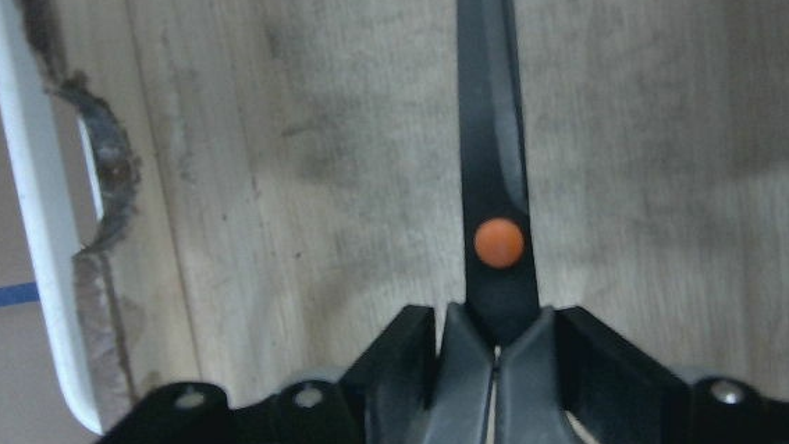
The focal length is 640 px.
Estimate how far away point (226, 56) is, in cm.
21.0
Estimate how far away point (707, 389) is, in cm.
10.2
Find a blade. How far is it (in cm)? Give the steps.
Position in the image: (503, 299)
Opposite edges: (460, 92), (518, 89)
Span in pixels = √((518 - 460)² + (92 - 89)²) = 58 px
True span ≈ 1.3 cm
Depth = focal length × true span / span in pixels = 640 × 1.3 / 58 = 14.3 cm
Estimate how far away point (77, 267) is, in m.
0.158
